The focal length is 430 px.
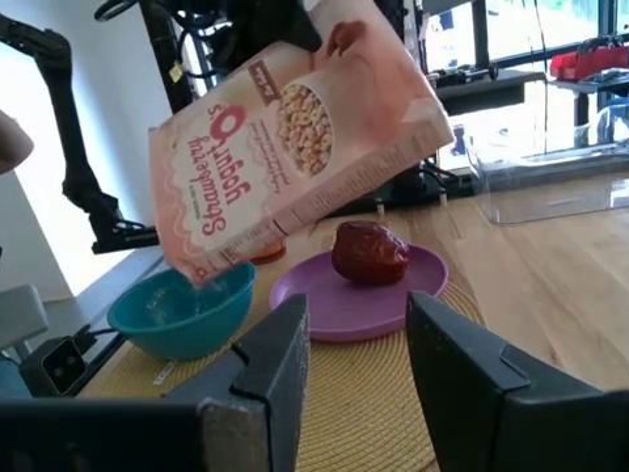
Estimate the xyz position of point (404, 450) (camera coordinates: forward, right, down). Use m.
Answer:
(0.281, 0.060, 0.143)

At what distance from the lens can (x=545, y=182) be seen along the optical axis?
572mm

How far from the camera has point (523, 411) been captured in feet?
0.18

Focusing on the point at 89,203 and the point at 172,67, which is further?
the point at 89,203

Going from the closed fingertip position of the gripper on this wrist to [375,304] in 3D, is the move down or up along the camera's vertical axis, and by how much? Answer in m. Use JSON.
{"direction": "down", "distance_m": 0.054}

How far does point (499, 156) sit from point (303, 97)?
1.164 ft

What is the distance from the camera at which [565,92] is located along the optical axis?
254.0cm

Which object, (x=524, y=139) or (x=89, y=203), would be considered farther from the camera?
(x=89, y=203)

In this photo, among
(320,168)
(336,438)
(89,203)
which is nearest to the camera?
(336,438)

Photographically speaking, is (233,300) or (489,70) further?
(489,70)

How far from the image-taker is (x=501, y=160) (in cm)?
59.3

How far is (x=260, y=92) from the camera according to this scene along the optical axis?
1.389ft

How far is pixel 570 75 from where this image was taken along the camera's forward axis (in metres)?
2.46

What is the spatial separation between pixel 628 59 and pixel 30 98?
3425mm

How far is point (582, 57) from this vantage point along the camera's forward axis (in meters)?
2.39

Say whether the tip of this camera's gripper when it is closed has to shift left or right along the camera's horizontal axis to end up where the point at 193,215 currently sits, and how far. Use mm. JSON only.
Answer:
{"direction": "left", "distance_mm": 125}

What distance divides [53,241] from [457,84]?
8.649 ft

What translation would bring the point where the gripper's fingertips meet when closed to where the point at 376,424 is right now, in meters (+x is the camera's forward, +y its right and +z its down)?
(0.199, 0.034, 0.118)

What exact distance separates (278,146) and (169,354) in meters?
0.22

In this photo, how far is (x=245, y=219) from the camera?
367 mm

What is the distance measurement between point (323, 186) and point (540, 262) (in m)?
0.29

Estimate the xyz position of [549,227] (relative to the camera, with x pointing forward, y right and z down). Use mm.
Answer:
(558, 311, -11)

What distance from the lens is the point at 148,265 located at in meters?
0.75

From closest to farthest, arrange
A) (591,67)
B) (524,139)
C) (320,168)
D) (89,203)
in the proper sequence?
(320,168) → (524,139) → (89,203) → (591,67)

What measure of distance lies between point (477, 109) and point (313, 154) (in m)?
0.79

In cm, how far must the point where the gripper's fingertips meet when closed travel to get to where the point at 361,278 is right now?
36.6

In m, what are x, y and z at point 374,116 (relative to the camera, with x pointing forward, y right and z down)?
(0.332, 0.047, -0.093)
